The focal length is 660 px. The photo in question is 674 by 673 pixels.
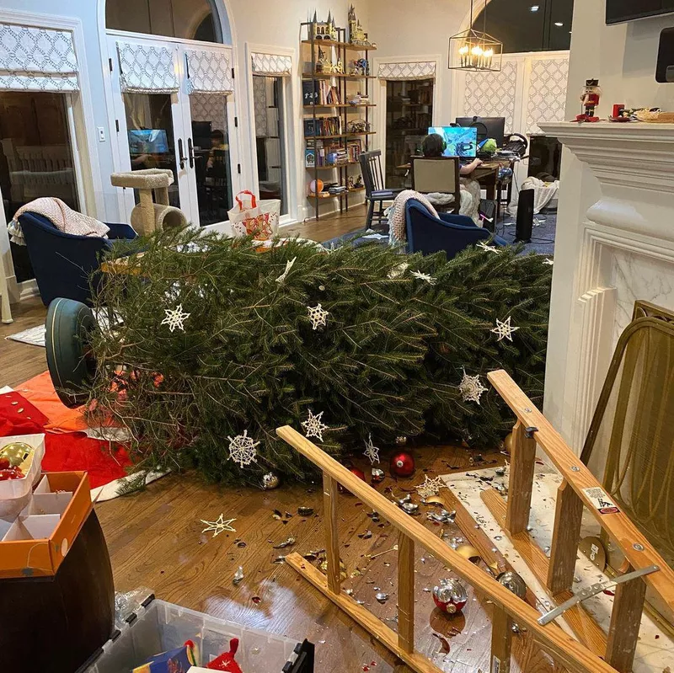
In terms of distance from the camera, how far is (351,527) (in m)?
2.44

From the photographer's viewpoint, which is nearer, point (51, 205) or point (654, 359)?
point (654, 359)

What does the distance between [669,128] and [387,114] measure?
9897 mm

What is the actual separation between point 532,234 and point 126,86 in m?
4.66

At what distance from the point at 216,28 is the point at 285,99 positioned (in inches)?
59.7

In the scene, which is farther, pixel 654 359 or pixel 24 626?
pixel 654 359

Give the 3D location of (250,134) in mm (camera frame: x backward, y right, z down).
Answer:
(-8133, -1066, -2496)

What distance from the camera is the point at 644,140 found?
5.80ft

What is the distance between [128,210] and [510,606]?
5.95 meters

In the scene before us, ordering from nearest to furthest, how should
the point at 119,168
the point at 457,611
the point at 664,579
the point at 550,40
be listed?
1. the point at 664,579
2. the point at 457,611
3. the point at 119,168
4. the point at 550,40

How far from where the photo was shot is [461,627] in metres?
1.94

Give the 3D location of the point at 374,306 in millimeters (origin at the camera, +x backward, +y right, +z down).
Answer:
(-2732, 155, -126)

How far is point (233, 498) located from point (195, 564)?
16.5 inches

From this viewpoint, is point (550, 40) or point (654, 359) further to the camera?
point (550, 40)

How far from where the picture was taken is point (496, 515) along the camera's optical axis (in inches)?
94.9

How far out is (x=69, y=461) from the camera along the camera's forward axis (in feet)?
9.54

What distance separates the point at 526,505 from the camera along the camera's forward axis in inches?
89.4

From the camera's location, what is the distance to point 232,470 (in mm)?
2727

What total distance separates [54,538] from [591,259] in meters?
1.89

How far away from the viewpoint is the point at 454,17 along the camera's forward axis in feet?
32.8

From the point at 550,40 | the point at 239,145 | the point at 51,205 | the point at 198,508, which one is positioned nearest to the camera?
the point at 198,508

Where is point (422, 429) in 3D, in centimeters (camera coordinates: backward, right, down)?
(-286, 37, 41)

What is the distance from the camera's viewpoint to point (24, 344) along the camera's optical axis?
458 cm
